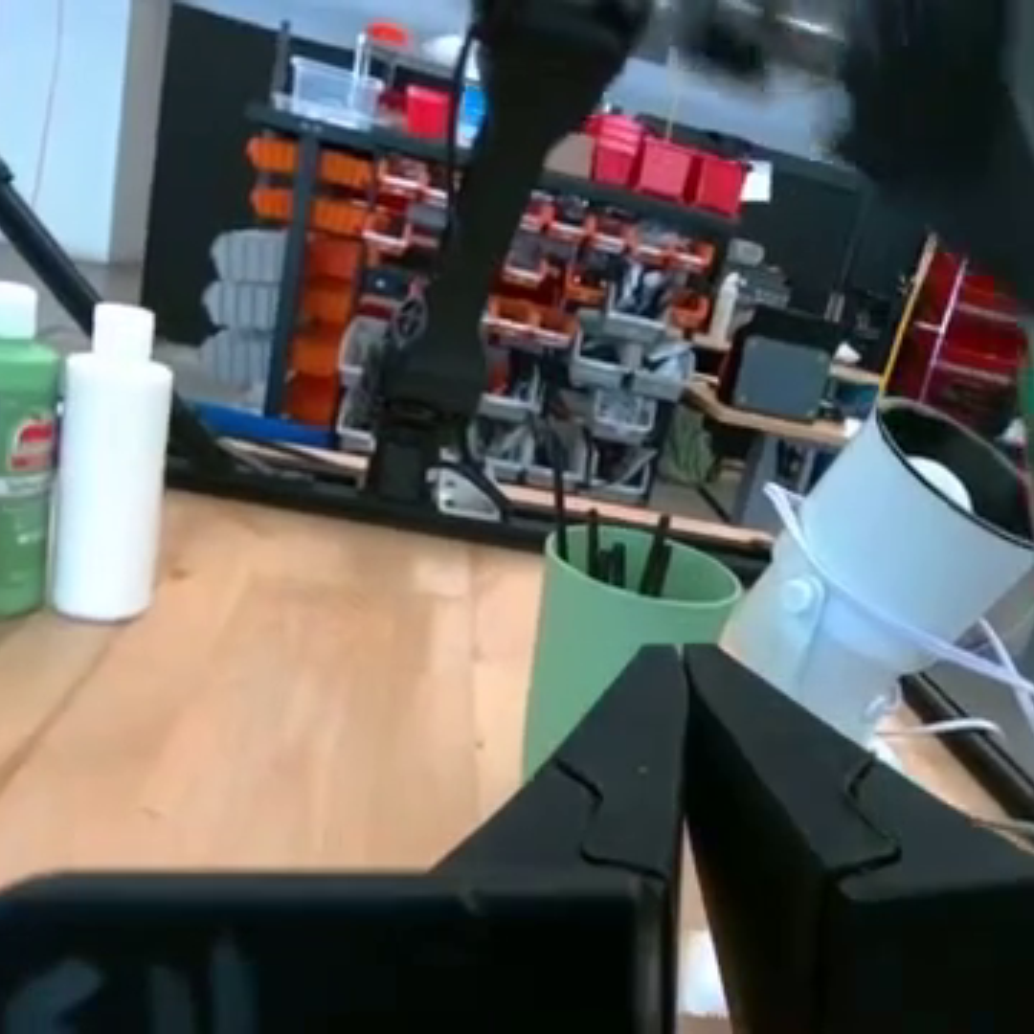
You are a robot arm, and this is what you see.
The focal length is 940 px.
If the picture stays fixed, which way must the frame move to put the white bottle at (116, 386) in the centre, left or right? Left
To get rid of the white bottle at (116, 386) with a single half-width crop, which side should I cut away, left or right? Left
